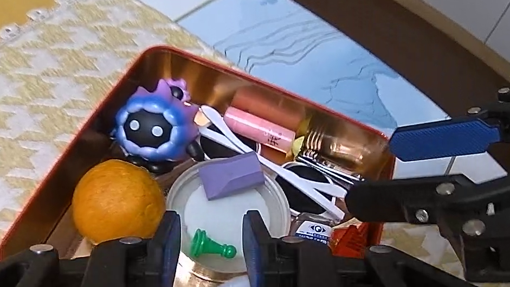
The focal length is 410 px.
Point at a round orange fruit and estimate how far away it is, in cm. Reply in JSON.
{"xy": [118, 202], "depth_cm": 20.8}
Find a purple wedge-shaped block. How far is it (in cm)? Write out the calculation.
Pixel: (231, 177)
Edge pixels: (201, 184), (261, 165)
Span in the image = sqrt((261 - 201)^2 + (184 - 165)^2) = 63 px
Physical span: about 3.8 cm
Distance from the camera = focal length * physical span / span in the image = 410 * 3.8 / 63 = 24.7 cm
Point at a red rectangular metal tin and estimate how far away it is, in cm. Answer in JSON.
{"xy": [94, 132], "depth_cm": 24.1}
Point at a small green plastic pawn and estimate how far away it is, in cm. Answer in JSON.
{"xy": [202, 242], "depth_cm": 22.3}
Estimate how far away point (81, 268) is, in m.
0.097
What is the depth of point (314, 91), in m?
0.356
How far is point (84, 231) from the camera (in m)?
0.211
